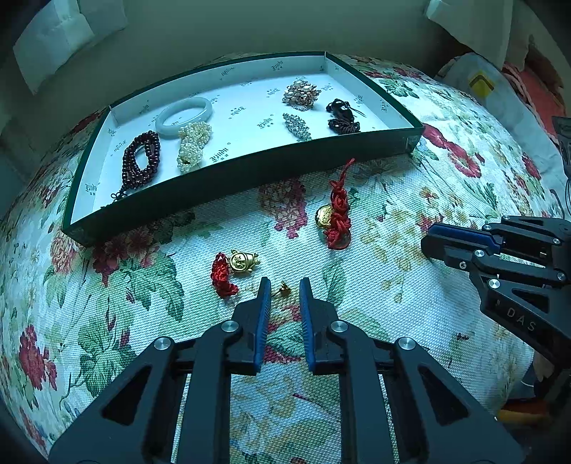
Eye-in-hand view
1. The point at (148, 189) is how far from the point at (247, 134)?
a) 11.2 cm
b) 60.5 cm
c) 34.5 cm
d) 19.6 cm
a
2. What's the depth of the point at (226, 58) in this frame?
a) 18.4 cm
b) 32.1 cm
b
3. Which is the more faraway one, the point at (221, 256) or the point at (247, 134)?
a) the point at (221, 256)
b) the point at (247, 134)
b
4. Find the depth of the point at (148, 189).
a) 12.0 cm
b) 19.8 cm
a
5. which of the point at (191, 281) and the point at (424, 225) does the camera see from farther away
a) the point at (191, 281)
b) the point at (424, 225)
b
6. How far is the point at (424, 225) away from the point at (221, 256)?
a) 15.4 cm
b) 26.6 cm
c) 46.1 cm
d) 8.9 cm
a
7. Estimate the distance that separates the point at (191, 281) and the point at (226, 58).
a) 41.9 cm
b) 60.1 cm
a
8. Estimate the distance between the camera and the point at (239, 298).
a) 12.7 cm
b) 25.7 cm
a
